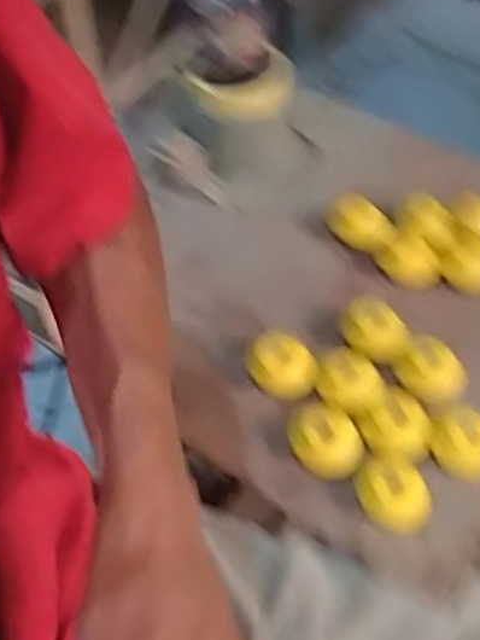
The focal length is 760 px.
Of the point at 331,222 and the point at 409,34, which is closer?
the point at 331,222

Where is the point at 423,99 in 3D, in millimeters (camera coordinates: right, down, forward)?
(411, -489, 1718)

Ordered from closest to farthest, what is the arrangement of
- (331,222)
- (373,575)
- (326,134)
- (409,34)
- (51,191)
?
(51,191) → (373,575) → (331,222) → (326,134) → (409,34)

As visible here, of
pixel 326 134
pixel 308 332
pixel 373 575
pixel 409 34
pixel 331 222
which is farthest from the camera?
pixel 409 34

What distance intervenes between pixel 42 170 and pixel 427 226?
0.450 meters

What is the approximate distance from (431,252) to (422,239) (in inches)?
0.64

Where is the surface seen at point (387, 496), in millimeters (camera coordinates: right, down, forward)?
(102, 122, 515)

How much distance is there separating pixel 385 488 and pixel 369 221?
0.884ft

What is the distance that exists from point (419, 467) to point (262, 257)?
26.1 cm

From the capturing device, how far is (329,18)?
182.6 cm

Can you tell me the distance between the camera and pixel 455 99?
5.488 feet

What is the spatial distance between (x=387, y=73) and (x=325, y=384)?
1368 millimetres

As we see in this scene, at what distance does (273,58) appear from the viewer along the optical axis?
740 mm

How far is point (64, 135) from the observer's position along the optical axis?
0.299 metres

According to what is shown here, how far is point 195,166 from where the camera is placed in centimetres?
78.4

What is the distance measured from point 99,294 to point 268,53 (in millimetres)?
480

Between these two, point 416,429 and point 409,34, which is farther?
point 409,34

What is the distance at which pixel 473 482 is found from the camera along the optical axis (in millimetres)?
538

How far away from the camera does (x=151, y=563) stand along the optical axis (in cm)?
25.6

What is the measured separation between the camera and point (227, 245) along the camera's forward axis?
0.728 m

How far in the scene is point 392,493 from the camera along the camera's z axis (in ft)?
1.688

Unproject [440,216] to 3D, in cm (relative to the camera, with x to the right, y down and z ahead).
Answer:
(18.1, -9.2, 68.8)

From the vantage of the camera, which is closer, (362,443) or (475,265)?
(362,443)
